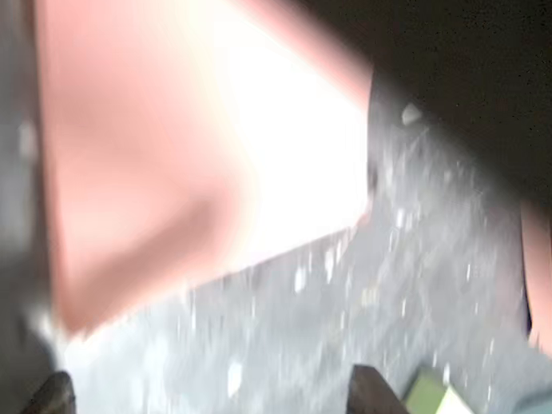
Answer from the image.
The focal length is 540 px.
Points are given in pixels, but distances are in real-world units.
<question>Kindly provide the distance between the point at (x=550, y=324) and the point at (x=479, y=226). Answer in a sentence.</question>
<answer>From the point at (x=550, y=324) to the point at (x=479, y=226) it is 8.5cm.</answer>
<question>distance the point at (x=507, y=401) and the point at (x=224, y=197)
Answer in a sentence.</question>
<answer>The distance separating the point at (x=507, y=401) and the point at (x=224, y=197) is roughly 21.2cm.</answer>
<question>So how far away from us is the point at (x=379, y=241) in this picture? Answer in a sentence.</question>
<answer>The point at (x=379, y=241) is at a depth of 15.8cm.</answer>
